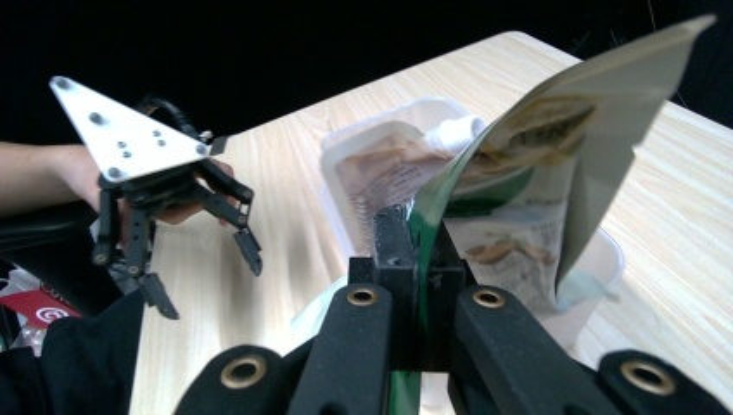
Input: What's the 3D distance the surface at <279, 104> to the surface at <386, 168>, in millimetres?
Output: 865 mm.
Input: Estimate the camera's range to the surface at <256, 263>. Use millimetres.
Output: 303 mm.
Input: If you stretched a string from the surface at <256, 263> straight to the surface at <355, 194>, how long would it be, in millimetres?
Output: 125 mm.
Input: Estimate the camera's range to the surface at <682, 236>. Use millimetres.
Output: 304 mm.
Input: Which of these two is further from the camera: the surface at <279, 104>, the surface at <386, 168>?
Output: The surface at <279, 104>.
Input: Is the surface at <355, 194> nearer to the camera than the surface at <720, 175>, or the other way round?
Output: The surface at <355, 194>.
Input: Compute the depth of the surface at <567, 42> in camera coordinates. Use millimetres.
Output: 1277 mm.
